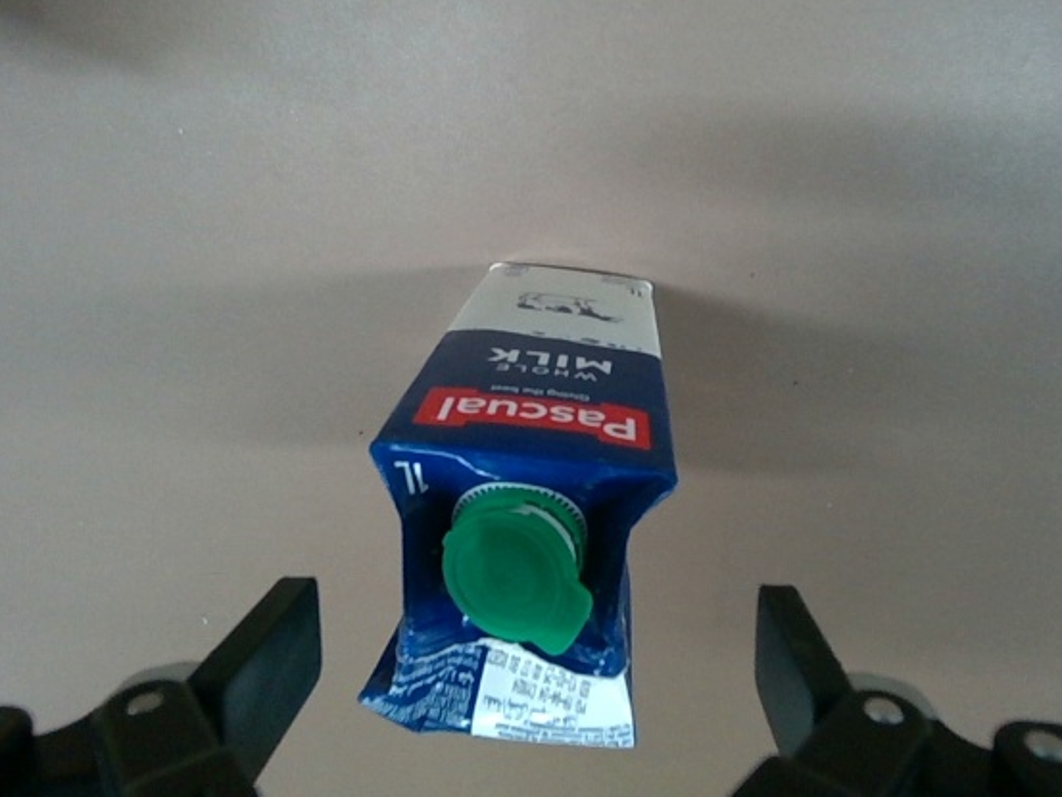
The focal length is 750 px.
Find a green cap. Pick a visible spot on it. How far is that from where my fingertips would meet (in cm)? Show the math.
Where the fingertips would meet: pixel (539, 625), depth: about 16.4 cm
Green cap: pixel (513, 546), depth: about 15.0 cm
Forward = object depth - fingertip depth = 15.0 - 16.4 = -1.4 cm
Right of the fingertips: about -0.4 cm
Down from the fingertips: about -2.2 cm
Straight-line distance = sqrt(forward^2 + right^2 + down^2) = sqrt((-1.4)^2 + (-0.4)^2 + (-2.2)^2) = 2.6 cm
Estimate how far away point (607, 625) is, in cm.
16.2
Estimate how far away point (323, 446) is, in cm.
37.3
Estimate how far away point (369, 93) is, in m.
0.320
